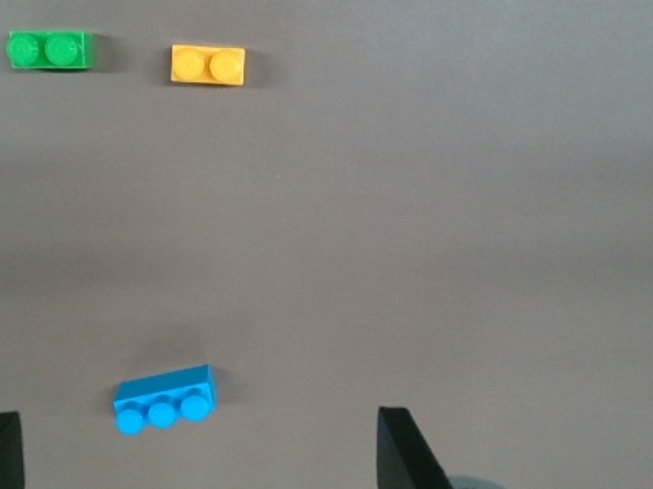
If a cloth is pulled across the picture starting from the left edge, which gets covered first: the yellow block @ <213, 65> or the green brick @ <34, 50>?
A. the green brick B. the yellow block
A.
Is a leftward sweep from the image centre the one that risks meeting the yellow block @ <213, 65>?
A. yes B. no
A.
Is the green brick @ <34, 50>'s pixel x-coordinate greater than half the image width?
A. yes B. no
B.
